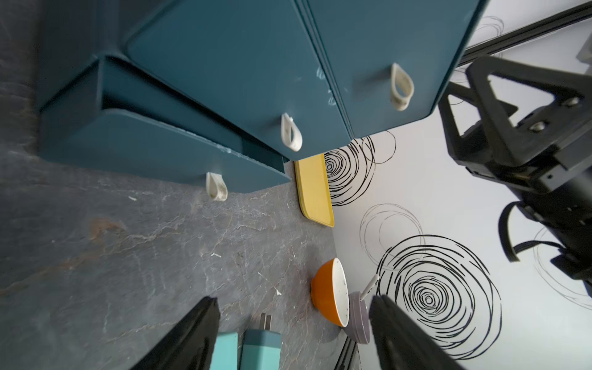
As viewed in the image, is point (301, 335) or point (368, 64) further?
point (301, 335)

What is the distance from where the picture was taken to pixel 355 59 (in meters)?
0.110

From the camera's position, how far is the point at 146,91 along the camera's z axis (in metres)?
0.094

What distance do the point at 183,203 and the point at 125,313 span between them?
84 millimetres

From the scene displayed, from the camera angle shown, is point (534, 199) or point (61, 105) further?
point (534, 199)

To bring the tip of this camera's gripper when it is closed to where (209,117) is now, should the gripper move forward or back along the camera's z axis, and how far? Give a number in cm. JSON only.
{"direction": "forward", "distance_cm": 3.7}

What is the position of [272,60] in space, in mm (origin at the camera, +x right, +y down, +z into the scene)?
(-10, -55, 96)

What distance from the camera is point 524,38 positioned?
61.2 centimetres

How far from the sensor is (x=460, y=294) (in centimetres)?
58.5

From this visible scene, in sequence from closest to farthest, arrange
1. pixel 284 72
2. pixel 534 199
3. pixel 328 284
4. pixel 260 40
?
pixel 260 40 → pixel 284 72 → pixel 534 199 → pixel 328 284

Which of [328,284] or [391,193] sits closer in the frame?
[328,284]

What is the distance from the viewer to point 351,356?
0.564m

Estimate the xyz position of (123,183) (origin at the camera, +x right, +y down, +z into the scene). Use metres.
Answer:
(-0.121, -0.003, 0.147)

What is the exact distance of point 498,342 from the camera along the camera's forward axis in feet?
1.771

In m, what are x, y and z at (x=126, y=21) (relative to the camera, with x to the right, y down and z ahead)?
(-0.057, -0.053, 0.071)

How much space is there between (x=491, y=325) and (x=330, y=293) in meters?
0.524

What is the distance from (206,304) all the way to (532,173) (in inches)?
9.47

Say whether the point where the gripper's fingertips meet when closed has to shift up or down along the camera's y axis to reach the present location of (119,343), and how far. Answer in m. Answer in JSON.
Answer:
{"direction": "down", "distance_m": 0.039}

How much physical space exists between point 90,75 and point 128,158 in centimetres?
5.2

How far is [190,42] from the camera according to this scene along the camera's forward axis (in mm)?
78

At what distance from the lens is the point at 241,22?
0.248 feet

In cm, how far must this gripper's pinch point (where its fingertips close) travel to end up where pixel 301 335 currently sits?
30.3

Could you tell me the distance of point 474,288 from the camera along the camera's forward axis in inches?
22.63

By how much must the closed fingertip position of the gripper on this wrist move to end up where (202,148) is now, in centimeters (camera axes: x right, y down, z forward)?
(-5.5, -7.2, 3.0)

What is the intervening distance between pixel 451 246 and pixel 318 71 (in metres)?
0.711

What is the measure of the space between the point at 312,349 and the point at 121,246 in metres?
0.356

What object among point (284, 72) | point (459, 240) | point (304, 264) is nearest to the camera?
point (284, 72)
